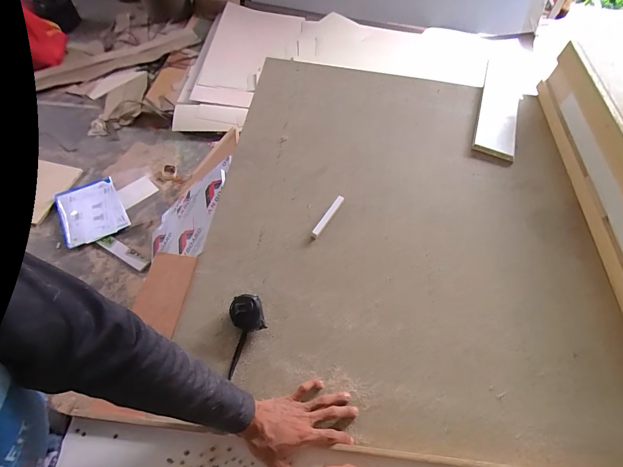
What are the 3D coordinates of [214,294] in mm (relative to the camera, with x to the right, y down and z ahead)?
(-188, 119, 626)

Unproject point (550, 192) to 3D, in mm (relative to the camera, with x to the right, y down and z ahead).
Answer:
(598, -103, 807)

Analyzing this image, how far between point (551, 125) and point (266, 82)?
841 millimetres

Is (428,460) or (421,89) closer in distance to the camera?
(428,460)

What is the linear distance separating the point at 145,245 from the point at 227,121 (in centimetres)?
88.1

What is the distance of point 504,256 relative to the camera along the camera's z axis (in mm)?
723

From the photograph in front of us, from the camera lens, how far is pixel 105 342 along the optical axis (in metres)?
0.34

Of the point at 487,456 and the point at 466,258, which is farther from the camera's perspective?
the point at 466,258

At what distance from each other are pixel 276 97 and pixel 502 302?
2.576 ft

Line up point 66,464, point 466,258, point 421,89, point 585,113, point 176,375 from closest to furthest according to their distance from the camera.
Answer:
1. point 176,375
2. point 66,464
3. point 466,258
4. point 585,113
5. point 421,89

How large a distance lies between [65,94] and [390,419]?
2469 millimetres

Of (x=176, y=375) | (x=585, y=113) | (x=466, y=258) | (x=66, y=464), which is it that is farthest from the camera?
(x=585, y=113)

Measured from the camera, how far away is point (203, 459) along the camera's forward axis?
48.2 cm

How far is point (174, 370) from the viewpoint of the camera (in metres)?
0.39

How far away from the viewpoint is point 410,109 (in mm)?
995

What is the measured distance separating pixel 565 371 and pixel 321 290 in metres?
0.48

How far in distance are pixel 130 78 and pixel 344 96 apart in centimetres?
185.6

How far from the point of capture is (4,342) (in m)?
0.28

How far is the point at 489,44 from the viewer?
2166 mm

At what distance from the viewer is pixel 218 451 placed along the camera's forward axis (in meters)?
0.49

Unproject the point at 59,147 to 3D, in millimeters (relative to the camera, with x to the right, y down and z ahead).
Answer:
(-1357, -462, 1739)

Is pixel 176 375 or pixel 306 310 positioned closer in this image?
pixel 176 375

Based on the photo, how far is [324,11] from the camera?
2.24 metres
